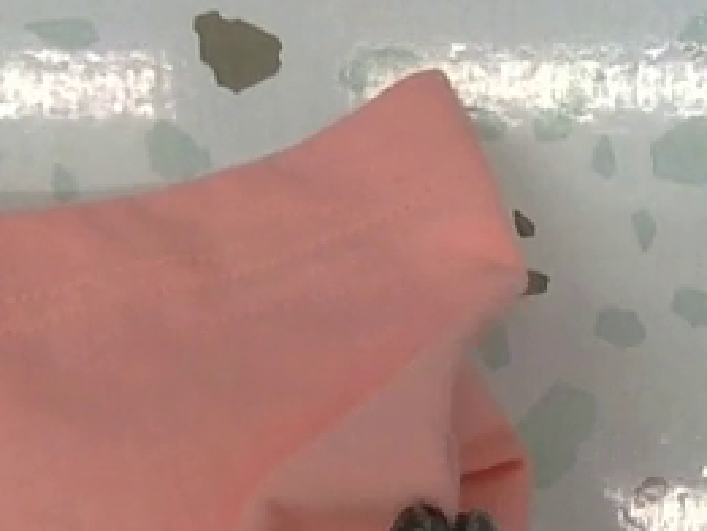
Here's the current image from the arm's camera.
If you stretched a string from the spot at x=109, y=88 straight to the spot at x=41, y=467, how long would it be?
8.3 cm.

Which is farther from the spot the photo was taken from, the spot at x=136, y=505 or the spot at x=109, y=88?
The spot at x=109, y=88.

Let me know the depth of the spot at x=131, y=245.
22.2 cm.

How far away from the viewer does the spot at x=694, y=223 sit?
22.3 cm.

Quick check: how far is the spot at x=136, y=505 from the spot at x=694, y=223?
12.7 cm.

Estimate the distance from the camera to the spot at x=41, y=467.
20.6 cm.

